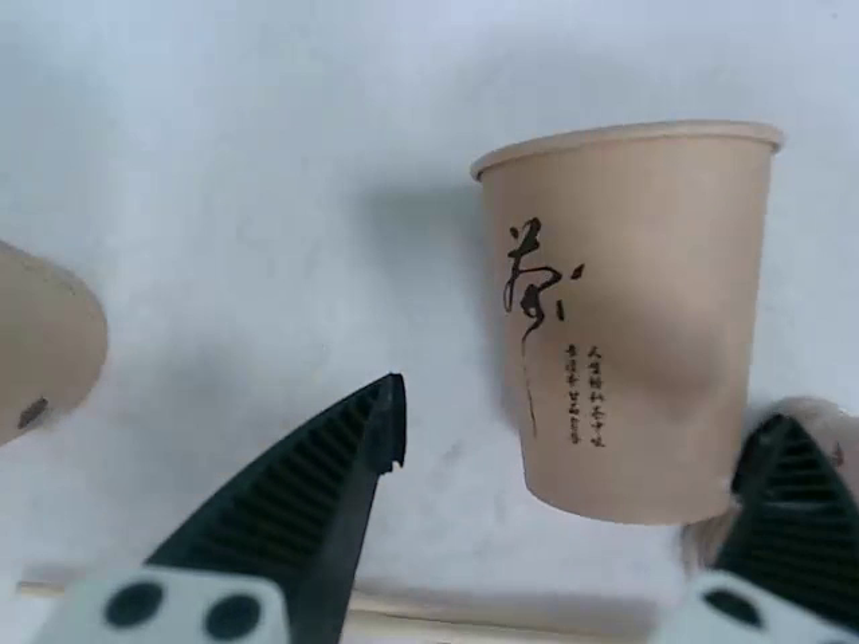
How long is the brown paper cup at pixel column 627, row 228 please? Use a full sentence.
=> The overall length of the brown paper cup at pixel column 627, row 228 works out to 9 cm.
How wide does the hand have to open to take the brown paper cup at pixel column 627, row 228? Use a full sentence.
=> Measured across, the brown paper cup at pixel column 627, row 228 comes to 6 cm.
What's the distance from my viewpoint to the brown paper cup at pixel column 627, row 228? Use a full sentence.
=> In this image, the depth of the brown paper cup at pixel column 627, row 228 is roughly 13 cm.
